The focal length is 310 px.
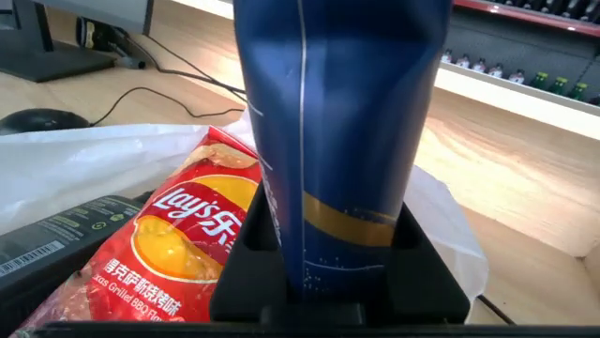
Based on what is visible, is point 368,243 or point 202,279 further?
point 202,279

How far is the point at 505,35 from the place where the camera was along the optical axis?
150.7 cm

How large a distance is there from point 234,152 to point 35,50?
0.579 metres

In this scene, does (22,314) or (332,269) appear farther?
(22,314)

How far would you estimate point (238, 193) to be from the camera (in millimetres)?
182

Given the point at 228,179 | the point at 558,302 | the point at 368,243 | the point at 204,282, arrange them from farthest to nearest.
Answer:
the point at 558,302, the point at 228,179, the point at 204,282, the point at 368,243

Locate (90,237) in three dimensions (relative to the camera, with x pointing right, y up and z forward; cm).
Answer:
(-12.6, -4.0, 18.7)

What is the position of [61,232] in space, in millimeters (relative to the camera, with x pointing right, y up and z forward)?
(-143, -37, 186)

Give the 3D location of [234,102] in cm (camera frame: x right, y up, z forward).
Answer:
(-11.7, 12.5, 57.2)

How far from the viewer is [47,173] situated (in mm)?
214

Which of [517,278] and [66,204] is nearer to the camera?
[66,204]

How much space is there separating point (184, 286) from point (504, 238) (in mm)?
405

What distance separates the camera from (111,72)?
579 millimetres

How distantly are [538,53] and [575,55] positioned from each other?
0.136 metres

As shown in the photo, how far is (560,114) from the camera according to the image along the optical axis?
0.904 ft

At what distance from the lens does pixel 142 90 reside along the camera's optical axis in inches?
21.27

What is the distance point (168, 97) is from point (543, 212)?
587 mm

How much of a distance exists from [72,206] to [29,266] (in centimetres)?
7.7

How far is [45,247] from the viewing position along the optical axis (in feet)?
0.573

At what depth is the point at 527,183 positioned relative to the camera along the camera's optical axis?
0.391 metres

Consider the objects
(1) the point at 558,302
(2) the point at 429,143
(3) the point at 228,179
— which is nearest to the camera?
(3) the point at 228,179

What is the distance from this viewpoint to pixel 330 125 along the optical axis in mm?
49

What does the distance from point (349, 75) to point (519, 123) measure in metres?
0.421
